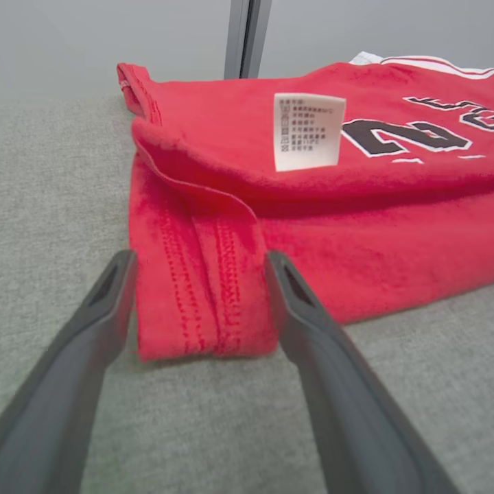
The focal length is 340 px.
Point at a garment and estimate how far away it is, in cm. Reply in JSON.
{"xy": [485, 186], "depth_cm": 16.5}
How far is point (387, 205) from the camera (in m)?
0.155
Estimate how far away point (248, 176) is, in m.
0.132
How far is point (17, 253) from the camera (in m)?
0.131
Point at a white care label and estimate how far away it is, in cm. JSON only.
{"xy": [309, 114], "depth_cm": 13.1}
